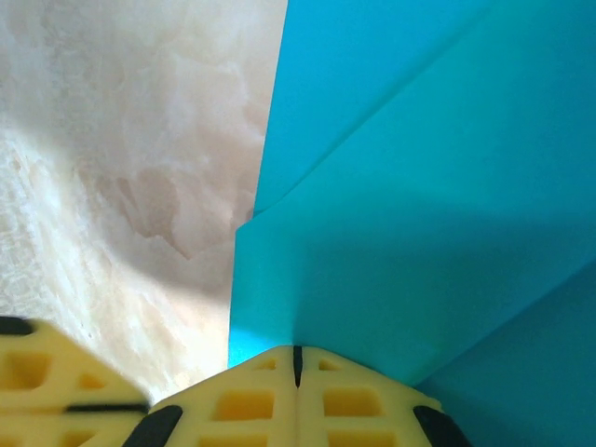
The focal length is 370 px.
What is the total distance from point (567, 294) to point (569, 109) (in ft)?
0.085

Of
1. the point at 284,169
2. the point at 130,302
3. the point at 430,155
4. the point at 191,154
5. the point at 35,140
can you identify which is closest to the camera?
the point at 430,155

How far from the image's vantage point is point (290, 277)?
0.087 metres

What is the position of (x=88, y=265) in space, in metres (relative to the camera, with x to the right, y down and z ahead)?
(-0.104, 0.019, 0.181)

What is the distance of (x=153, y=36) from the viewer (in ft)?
0.329

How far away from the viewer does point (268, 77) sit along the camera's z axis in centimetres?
7.8

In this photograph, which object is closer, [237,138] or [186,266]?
[237,138]

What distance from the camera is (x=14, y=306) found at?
1.119 feet

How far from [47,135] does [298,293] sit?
157 mm

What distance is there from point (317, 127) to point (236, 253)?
0.142 ft

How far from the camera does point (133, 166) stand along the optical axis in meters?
0.126

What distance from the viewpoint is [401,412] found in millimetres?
62

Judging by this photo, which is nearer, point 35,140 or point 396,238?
point 396,238

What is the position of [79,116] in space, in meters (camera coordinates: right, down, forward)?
(-0.087, -0.044, 0.144)

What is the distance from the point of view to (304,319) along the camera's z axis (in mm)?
87

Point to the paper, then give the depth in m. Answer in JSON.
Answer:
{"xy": [419, 186], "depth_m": 0.062}

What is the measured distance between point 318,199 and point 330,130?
0.046ft

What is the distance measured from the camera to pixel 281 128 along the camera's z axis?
0.079 metres

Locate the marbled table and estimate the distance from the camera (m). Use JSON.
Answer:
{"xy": [121, 140], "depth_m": 0.127}
